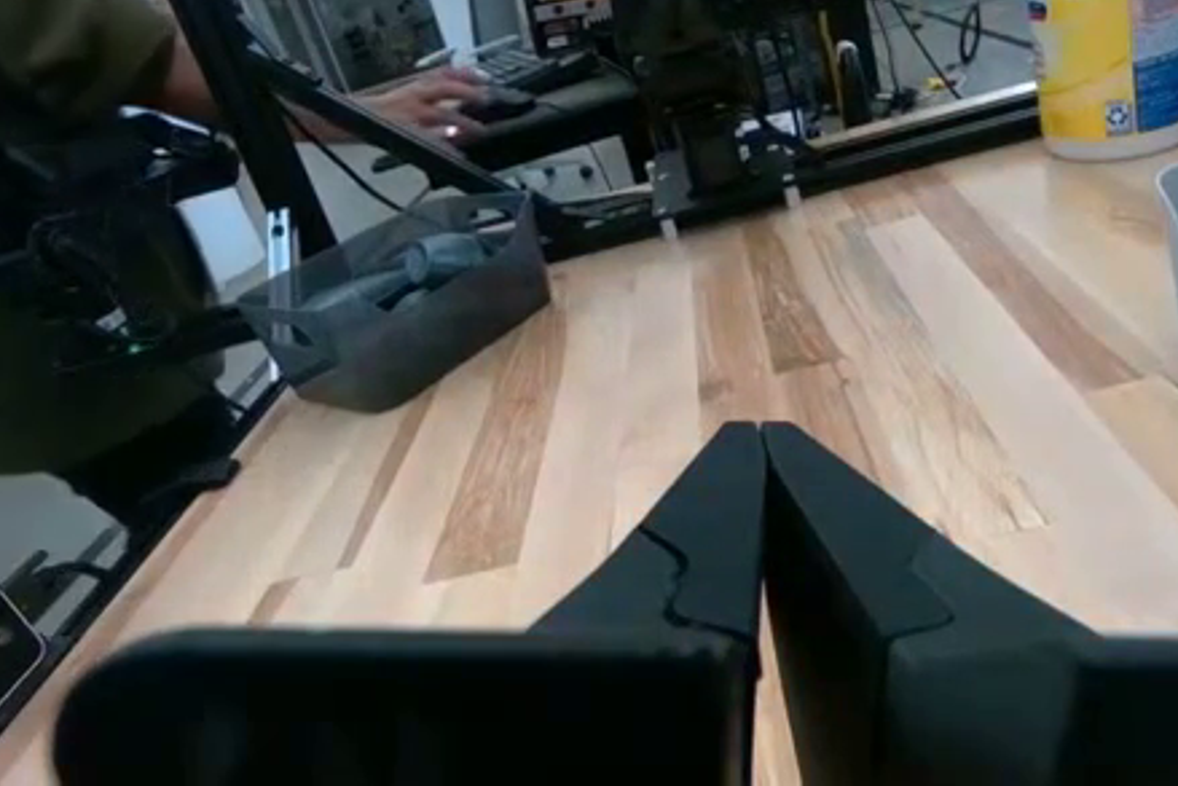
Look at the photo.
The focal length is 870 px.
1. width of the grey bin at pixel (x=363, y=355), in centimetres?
20.7 cm
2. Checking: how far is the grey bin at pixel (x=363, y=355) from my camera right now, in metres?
0.567 m
